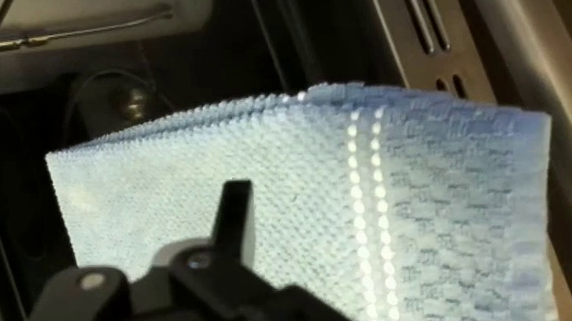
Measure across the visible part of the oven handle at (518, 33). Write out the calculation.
Actual span: about 2.8 cm
Opposite edges: (496, 44), (558, 14)
Apparent span = sqrt((558 - 496)^2 + (44 - 14)^2) = 69 px
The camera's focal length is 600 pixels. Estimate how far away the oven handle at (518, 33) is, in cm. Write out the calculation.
Depth = focal length * actual span / apparent span = 600 * 2.8 / 69 = 24.3 cm
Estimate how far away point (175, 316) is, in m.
0.11
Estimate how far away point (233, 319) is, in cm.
9.6
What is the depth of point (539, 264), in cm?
19.3
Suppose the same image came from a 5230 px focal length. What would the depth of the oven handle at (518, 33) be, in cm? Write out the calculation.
Depth = focal length * actual span / apparent span = 5230 * 2.8 / 69 = 212.2 cm
